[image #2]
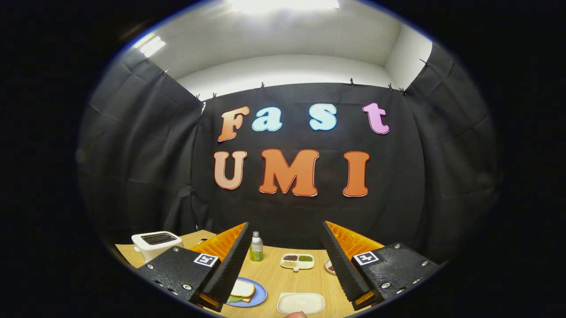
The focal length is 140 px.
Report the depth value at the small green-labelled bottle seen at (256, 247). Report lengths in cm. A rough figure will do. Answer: Around 54 centimeters
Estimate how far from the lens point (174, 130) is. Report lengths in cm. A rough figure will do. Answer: Around 101 centimeters
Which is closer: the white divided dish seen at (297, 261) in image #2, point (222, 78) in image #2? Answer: The white divided dish seen at (297, 261) in image #2
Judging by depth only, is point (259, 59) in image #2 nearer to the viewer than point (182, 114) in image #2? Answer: No
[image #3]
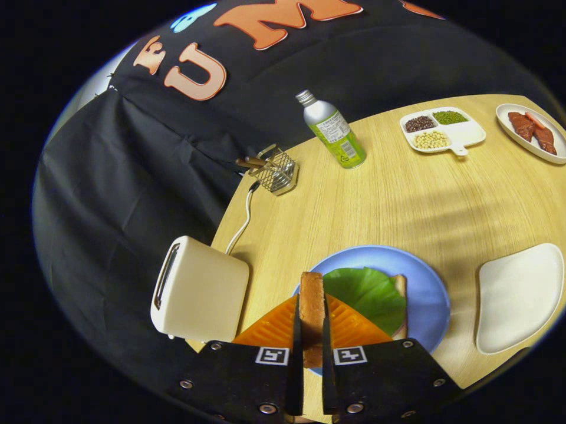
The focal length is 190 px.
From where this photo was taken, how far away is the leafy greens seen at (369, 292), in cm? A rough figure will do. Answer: Around 18 centimeters
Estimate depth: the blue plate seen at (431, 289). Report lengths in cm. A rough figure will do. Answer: Around 14 centimeters
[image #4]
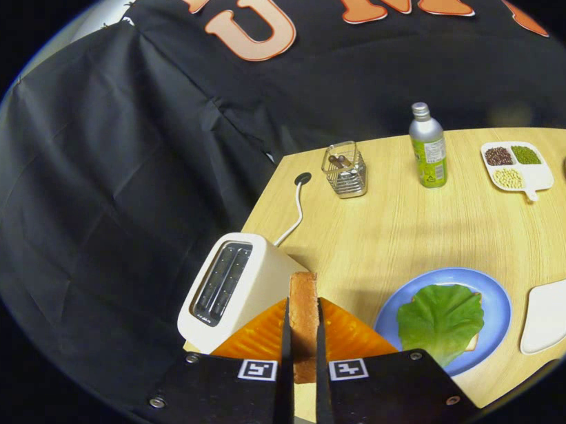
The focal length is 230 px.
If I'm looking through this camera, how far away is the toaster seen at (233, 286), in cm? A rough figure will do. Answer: Around 28 centimeters
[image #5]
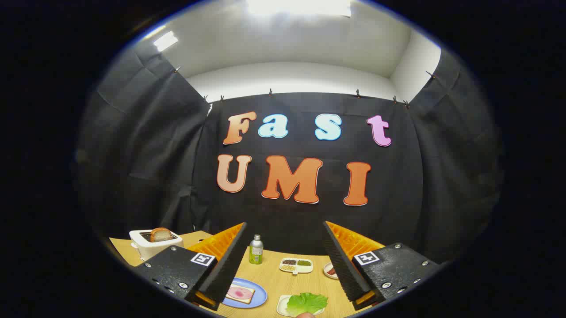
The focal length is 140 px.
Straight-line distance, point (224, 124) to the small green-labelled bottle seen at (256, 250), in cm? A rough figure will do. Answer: Around 121 centimeters
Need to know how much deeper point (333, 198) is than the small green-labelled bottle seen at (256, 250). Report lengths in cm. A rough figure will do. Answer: Around 31 centimeters
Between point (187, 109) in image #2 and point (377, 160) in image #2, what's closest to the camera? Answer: Point (377, 160) in image #2
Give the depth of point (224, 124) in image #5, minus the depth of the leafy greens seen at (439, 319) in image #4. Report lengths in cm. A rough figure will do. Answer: 102 centimeters
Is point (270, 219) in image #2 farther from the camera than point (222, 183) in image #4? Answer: No
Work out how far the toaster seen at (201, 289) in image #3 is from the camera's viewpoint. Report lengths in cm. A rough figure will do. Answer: Around 29 centimeters
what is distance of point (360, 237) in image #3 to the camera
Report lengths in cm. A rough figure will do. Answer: Around 27 centimeters
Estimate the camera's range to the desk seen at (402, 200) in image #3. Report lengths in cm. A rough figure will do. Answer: Around 25 centimeters
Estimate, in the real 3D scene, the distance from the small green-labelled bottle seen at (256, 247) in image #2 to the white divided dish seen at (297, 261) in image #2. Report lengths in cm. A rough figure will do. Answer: Around 21 centimeters
